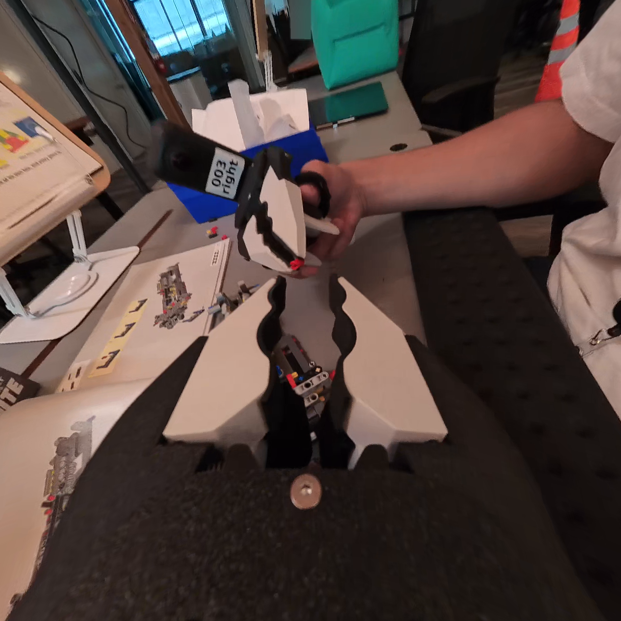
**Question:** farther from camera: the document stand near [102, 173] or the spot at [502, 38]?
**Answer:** The spot at [502, 38].

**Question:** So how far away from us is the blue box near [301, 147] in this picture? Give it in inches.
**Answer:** 17.5 in.

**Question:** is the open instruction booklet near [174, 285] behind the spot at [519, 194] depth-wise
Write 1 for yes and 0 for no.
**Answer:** 1

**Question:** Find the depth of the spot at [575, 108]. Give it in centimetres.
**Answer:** 24.4 cm.

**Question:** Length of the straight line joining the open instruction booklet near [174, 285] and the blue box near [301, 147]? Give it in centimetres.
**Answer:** 31.1 cm.

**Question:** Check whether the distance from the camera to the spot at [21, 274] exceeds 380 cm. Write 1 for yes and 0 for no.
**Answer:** 0

